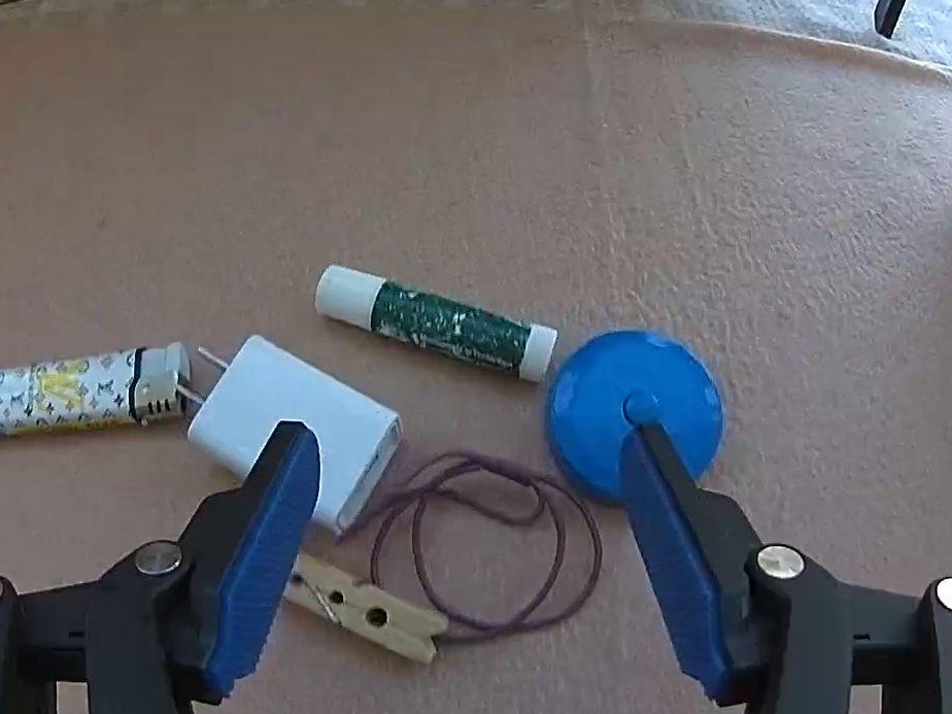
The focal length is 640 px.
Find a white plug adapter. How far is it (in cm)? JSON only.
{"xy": [266, 386], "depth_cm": 15.7}
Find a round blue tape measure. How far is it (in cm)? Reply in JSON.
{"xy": [626, 377], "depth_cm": 17.0}
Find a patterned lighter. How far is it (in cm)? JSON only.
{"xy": [140, 382], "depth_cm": 16.9}
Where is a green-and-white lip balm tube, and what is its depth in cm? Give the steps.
Pixel: (358, 298)
Endpoints: (317, 286), (551, 358)
Size in pixels = √((551 - 317)² + (358 - 286)²) = 245 px
True size ≈ 7.0 cm
Depth = focal length × true size / size in pixels = 640 × 7.0 / 245 = 18.3 cm
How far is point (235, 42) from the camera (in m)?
0.263
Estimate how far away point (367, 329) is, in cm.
18.4
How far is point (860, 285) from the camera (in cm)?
20.1
